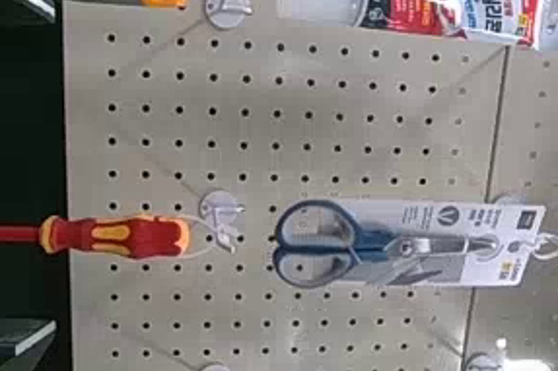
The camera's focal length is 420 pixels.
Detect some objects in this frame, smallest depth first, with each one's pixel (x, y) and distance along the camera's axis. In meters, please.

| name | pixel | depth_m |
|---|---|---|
| blue handled scissors | [323, 232] | 0.314 |
| metal pegboard hook | [218, 208] | 0.386 |

